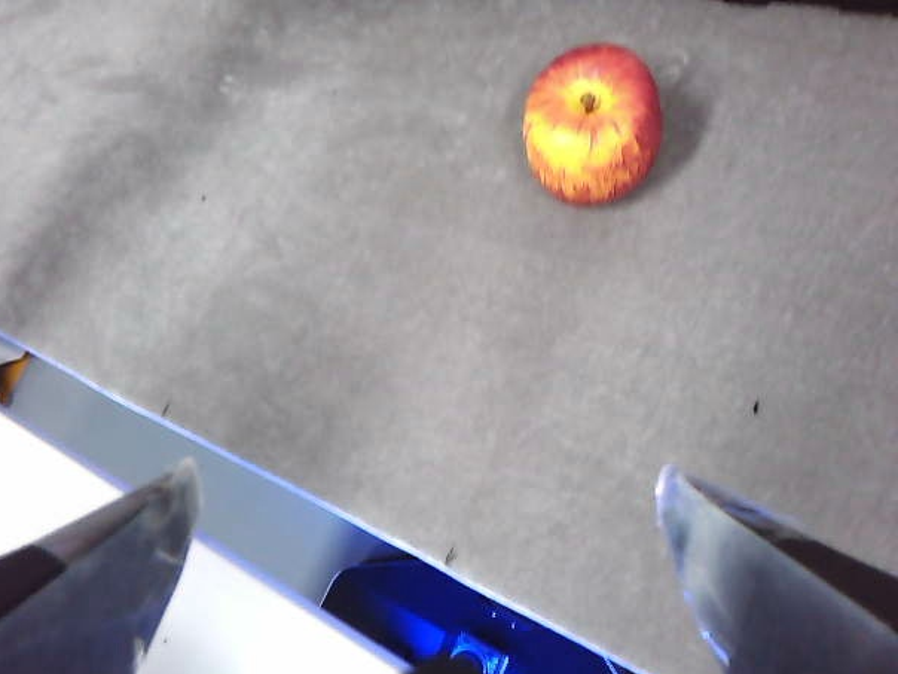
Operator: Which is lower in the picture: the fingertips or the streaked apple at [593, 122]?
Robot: The fingertips
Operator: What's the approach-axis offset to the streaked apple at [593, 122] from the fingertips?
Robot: 22.2 cm
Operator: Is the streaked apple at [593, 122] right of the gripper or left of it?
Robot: Right
